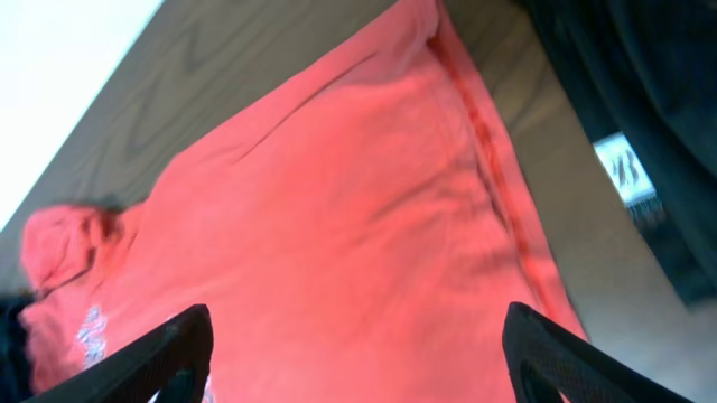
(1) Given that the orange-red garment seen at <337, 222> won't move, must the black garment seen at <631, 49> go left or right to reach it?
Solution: left
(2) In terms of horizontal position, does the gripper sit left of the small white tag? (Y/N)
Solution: Y
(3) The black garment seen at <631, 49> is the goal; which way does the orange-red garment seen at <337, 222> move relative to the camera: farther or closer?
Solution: closer
